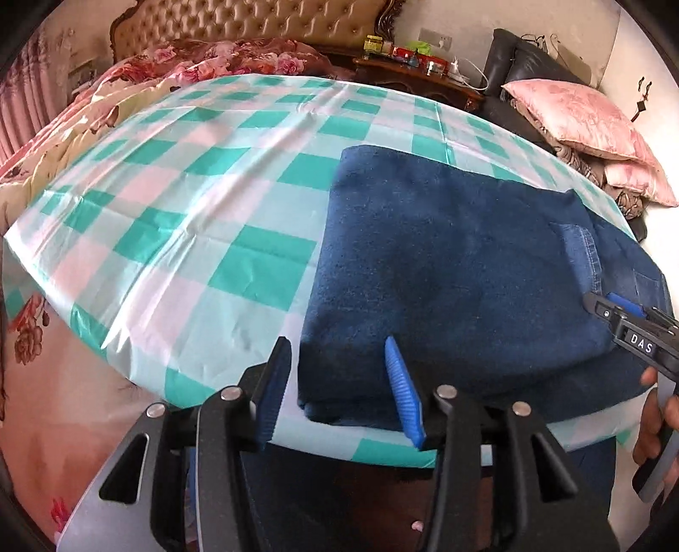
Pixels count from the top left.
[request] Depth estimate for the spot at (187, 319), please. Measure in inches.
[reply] 5.5 in
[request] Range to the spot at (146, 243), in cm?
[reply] 16.7 cm
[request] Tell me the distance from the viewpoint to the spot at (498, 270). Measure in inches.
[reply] 6.3 in
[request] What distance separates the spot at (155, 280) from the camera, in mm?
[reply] 151 mm
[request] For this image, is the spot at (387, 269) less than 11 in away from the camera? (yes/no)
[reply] yes
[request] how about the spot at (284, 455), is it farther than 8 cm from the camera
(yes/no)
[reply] yes
